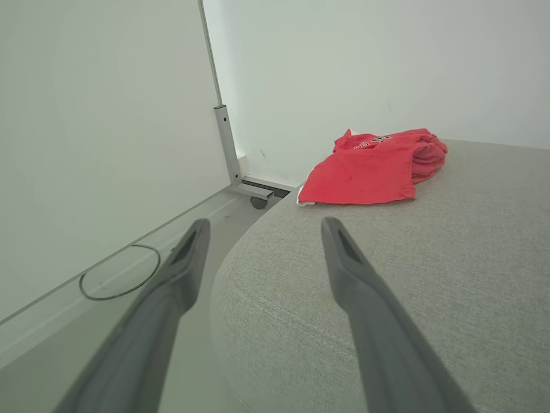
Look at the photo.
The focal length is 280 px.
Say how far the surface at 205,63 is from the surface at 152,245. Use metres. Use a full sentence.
The vector from the surface at 205,63 to the surface at 152,245 has a length of 0.629 metres.
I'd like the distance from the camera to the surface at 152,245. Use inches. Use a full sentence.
The surface at 152,245 has a depth from the camera of 36.9 inches.
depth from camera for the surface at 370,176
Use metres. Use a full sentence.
From the lens, the surface at 370,176 is about 0.384 metres away.
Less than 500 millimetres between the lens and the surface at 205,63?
Nope
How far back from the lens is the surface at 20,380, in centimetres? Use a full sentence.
The surface at 20,380 appears at a camera distance of 60.2 centimetres.
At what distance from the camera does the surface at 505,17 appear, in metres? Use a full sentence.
The range from the camera to the surface at 505,17 is 0.551 metres.
